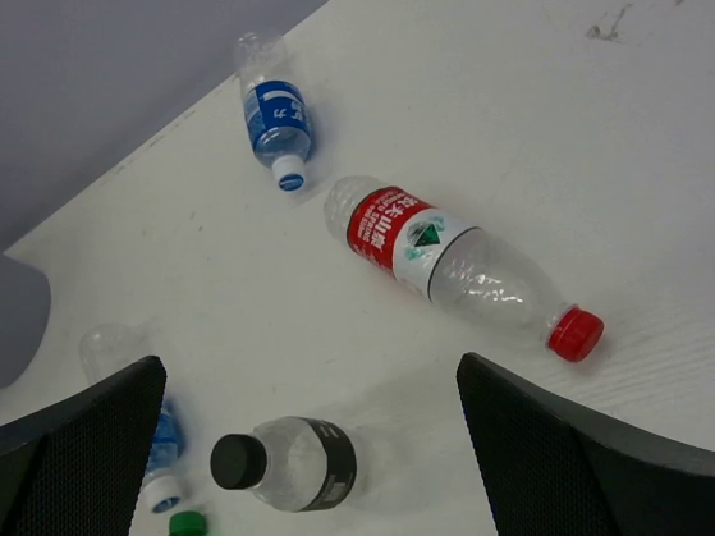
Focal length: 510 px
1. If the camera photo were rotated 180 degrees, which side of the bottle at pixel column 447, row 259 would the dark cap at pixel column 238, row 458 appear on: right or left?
right
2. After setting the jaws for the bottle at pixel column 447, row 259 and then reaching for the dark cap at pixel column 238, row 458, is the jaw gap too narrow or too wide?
too wide
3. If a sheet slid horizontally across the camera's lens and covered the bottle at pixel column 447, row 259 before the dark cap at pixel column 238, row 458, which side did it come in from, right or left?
right
